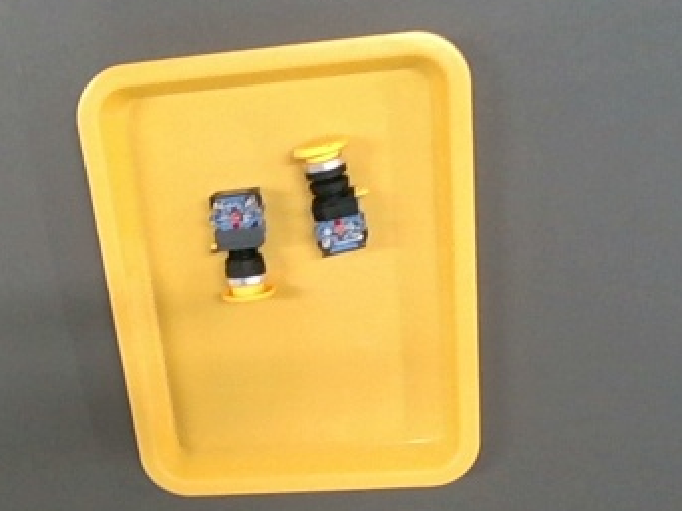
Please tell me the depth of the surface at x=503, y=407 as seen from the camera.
around 61.6 centimetres

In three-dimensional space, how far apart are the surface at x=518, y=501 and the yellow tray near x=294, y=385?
around 20.8 centimetres

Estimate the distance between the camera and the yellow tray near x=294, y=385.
around 61.2 centimetres

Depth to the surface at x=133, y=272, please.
around 57.2 centimetres

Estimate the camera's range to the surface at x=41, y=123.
around 56.4 centimetres

